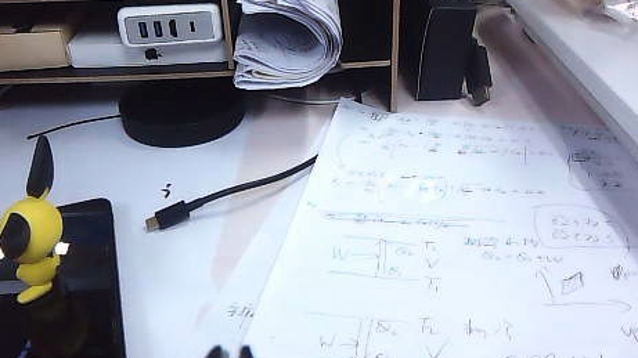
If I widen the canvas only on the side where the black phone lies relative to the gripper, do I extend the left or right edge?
left
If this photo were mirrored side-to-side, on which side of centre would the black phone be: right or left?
right
